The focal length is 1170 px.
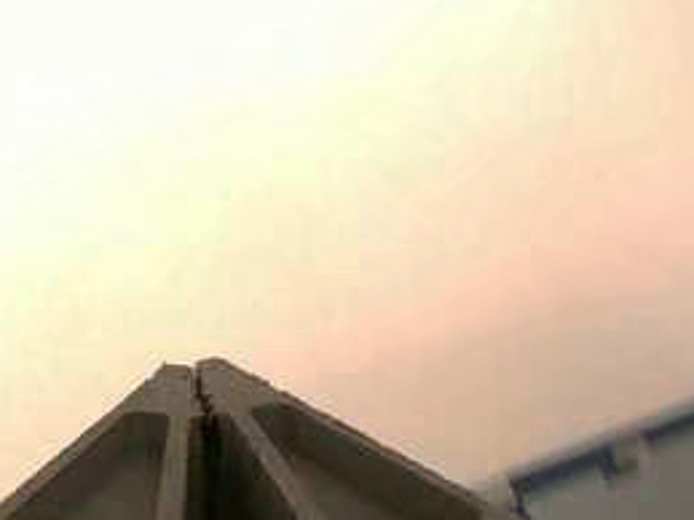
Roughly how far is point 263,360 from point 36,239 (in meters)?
0.12

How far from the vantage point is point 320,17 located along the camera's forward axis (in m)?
0.68

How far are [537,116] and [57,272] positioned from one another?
29.4cm

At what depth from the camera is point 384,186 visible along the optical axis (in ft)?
2.05

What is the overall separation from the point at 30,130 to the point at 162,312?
12.1cm

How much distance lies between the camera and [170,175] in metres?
0.59

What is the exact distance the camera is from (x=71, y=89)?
0.60 metres

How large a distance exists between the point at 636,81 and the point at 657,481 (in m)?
0.32

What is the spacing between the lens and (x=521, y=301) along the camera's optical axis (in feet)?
2.01

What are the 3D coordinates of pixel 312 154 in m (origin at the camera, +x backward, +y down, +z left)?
(-0.622, -0.056, 0.021)

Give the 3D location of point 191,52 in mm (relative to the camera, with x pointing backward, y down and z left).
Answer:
(-634, -115, 87)

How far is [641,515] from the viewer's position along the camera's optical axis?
1.530ft

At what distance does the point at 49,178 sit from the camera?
564mm

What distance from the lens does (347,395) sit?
1.813 ft

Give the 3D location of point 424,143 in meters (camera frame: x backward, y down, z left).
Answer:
(-0.649, -0.064, -0.039)

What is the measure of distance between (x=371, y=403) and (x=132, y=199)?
0.499ft

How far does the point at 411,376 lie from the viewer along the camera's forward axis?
569 millimetres
